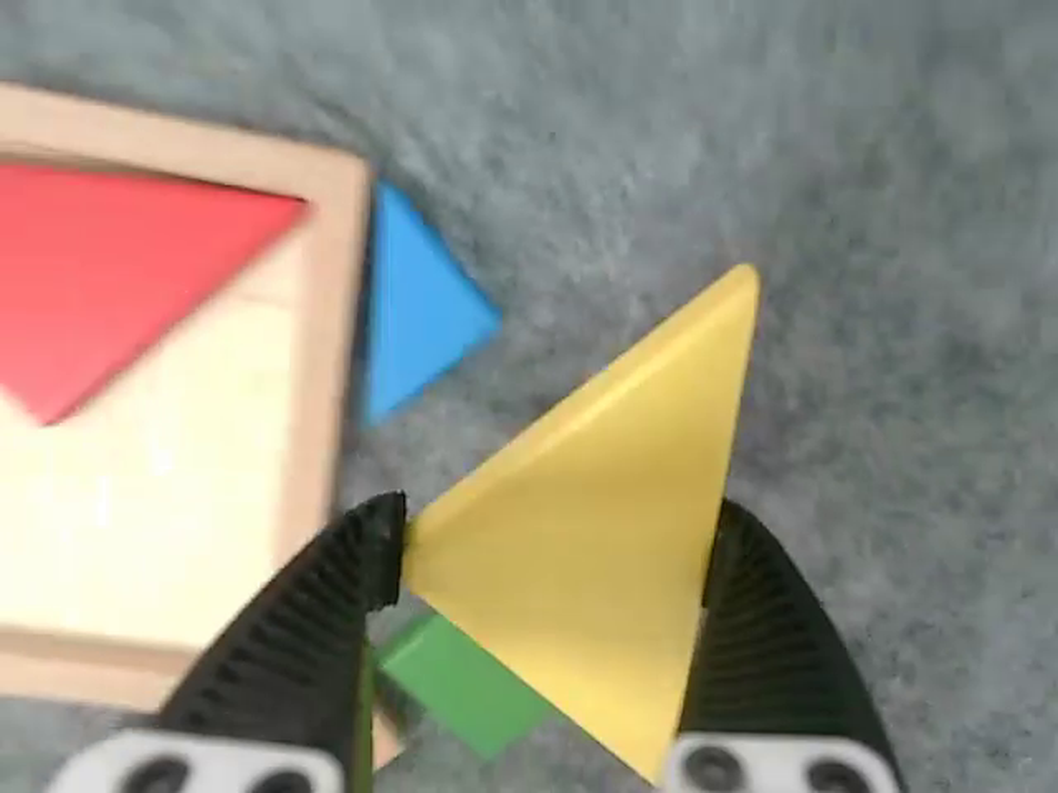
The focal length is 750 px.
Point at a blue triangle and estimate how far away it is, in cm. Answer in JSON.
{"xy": [417, 313], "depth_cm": 14.6}
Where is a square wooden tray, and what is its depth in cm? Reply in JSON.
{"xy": [334, 331], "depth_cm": 14.7}
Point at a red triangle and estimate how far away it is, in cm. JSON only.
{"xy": [116, 266], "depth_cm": 14.0}
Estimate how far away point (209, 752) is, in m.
0.072
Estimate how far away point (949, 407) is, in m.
0.166
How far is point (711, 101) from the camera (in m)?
0.151
